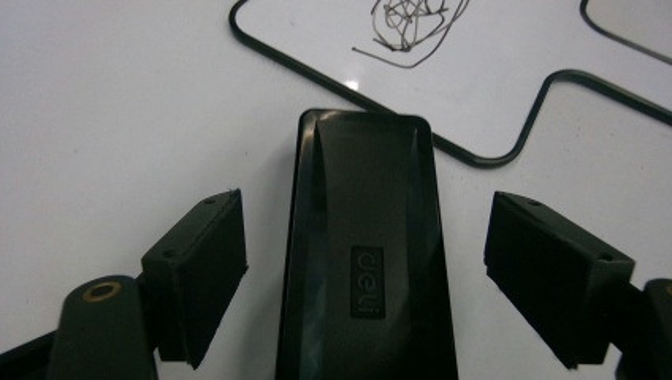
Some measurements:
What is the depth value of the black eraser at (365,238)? About 9.6 centimetres
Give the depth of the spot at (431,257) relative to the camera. About 9.6 centimetres
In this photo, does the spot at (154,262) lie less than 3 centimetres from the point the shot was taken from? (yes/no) No
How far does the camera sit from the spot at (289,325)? About 8.5 centimetres
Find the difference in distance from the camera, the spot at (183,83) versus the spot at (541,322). About 9.4 centimetres
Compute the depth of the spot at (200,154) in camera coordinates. About 15.0 centimetres
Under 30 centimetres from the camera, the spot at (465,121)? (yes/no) Yes
